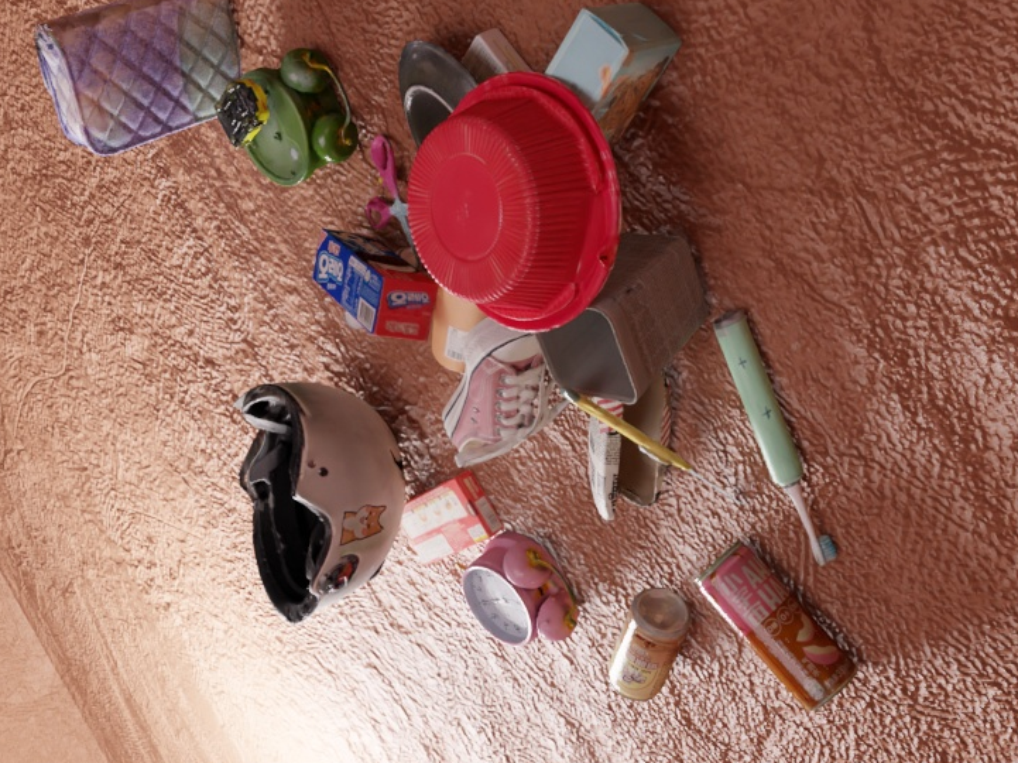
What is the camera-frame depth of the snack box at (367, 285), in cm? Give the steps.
Edge pixels: (315, 255), (431, 321)
Real size parallel to the image plane ≈ 12.6 cm
Size in the image = √((431 - 315)² + (321 - 255)²) = 133 px
Focal length ≈ 1300 px
Distance = focal length × real size / size in the image = 1300 × 12.6 / 133 = 123.2 cm
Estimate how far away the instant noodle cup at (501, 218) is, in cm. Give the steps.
Edge pixels: (516, 71), (516, 330)
Real size parallel to the image plane ≈ 18.9 cm
Size in the image = 330 - 71 = 259 px
Distance = focal length × real size / size in the image = 1300 × 18.9 / 259 = 94.9 cm
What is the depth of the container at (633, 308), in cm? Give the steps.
Edge pixels: (687, 242), (562, 386)
Real size parallel to the image plane ≈ 14.9 cm
Size in the image = √((687 - 562)² + (386 - 242)²) = 191 px
Distance = focal length × real size / size in the image = 1300 × 14.9 / 191 = 101.4 cm
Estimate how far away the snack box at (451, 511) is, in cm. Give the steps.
Edge pixels: (407, 544), (488, 499)
Real size parallel to the image plane ≈ 10.2 cm
Size in the image = √((488 - 407)² + (544 - 499)²) = 93 px
Distance = focal length × real size / size in the image = 1300 × 10.2 / 93 = 142.6 cm
